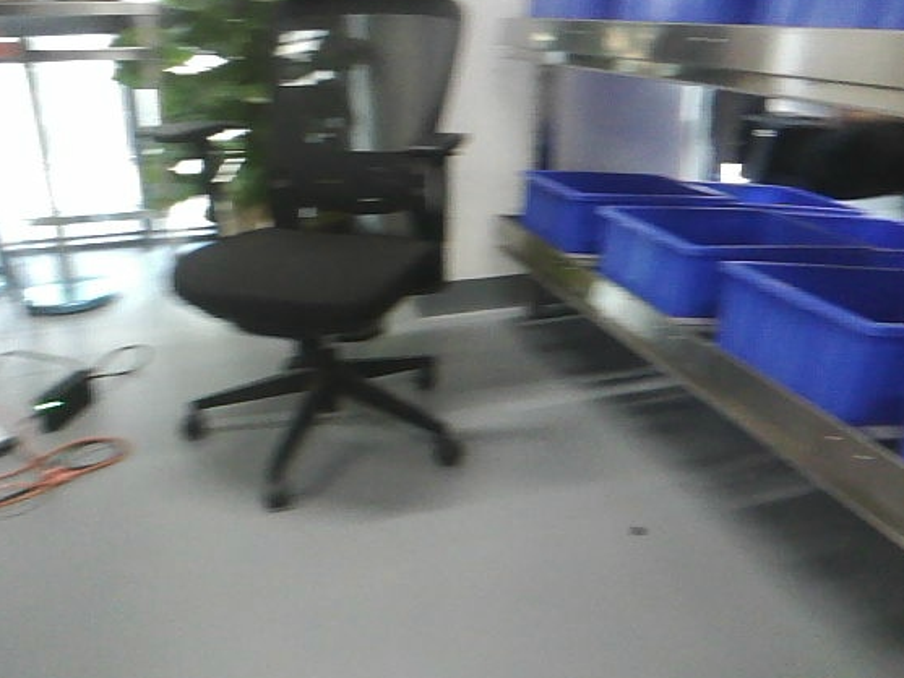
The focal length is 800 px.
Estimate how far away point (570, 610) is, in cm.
139.9
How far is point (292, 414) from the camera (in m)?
2.045
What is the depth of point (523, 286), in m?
2.613
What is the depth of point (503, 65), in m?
2.367
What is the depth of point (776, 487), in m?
1.696
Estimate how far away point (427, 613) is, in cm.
140.7
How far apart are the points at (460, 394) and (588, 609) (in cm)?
86.8
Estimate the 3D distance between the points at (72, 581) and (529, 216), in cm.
168.1
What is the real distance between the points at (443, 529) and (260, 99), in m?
1.673
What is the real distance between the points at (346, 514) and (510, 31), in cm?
152.1
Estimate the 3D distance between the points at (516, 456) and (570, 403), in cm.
30.0
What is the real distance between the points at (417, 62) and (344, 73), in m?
0.188
